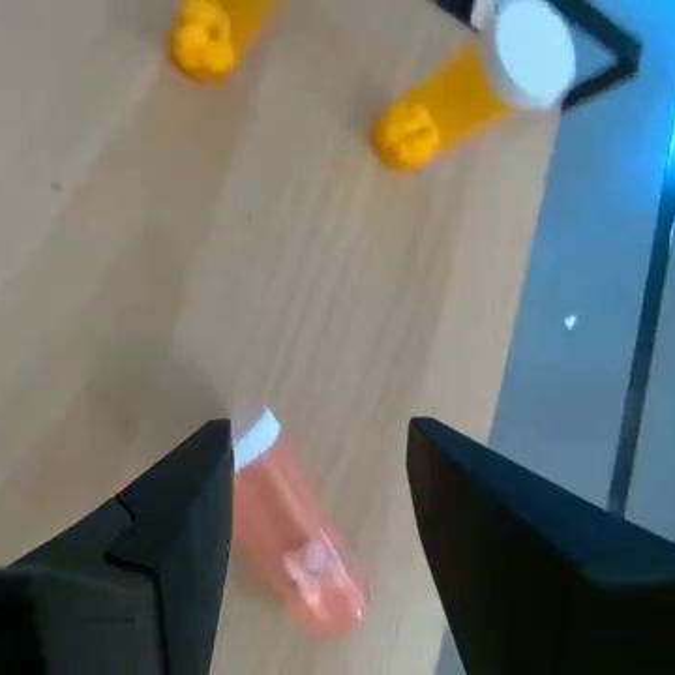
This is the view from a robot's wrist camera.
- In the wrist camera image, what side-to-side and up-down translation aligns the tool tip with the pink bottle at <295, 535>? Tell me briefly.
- 0.4 centimeters left and 5.4 centimeters down in the gripper's frame.
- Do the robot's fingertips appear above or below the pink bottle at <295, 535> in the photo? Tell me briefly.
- The robot's fingertips appear above the pink bottle at <295, 535> in the photo.
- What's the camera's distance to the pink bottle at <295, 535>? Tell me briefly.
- Estimated at 16.8 centimeters.
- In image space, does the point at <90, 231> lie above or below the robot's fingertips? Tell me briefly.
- The point at <90, 231> appears above the robot's fingertips in the image.
